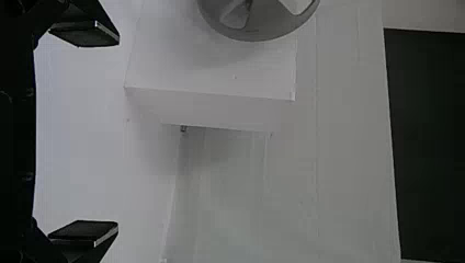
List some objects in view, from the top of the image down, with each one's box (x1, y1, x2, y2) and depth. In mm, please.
gray round wheel: [197, 0, 320, 42]; 523 mm
white box: [125, 0, 297, 130]; 554 mm

